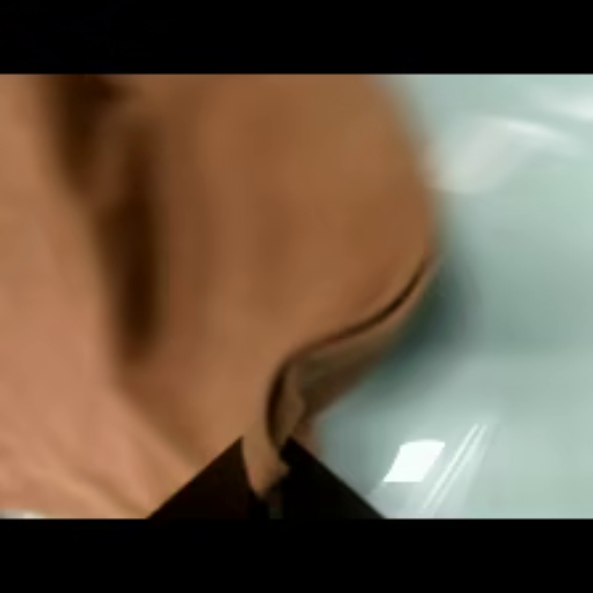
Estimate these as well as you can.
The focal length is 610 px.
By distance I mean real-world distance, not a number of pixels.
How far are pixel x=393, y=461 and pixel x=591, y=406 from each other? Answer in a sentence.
Taking depth into account, pixel x=393, y=461 and pixel x=591, y=406 are 6.2 centimetres apart.
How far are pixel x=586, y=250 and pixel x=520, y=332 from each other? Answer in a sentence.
Taking depth into account, pixel x=586, y=250 and pixel x=520, y=332 are 2.5 centimetres apart.
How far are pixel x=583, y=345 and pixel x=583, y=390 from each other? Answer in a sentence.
Taking depth into account, pixel x=583, y=345 and pixel x=583, y=390 are 1.2 centimetres apart.
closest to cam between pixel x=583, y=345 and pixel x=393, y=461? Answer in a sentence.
Comparing how far pixel x=583, y=345 and pixel x=393, y=461 are from the camera, the nearer is pixel x=583, y=345.
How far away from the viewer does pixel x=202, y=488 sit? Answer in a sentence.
The estimated depth of pixel x=202, y=488 from the camera is 14.6 centimetres.
